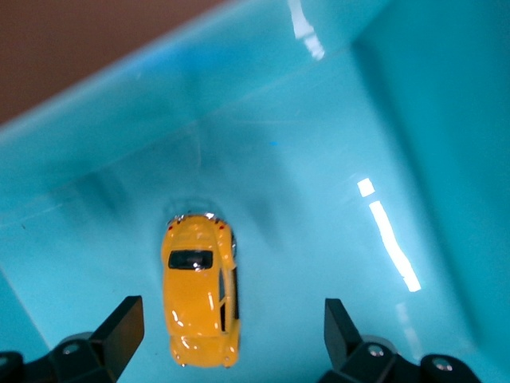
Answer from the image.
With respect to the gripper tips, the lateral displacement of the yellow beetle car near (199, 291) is 2.3 cm left.
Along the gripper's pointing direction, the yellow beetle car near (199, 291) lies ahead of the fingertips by 1.8 cm.
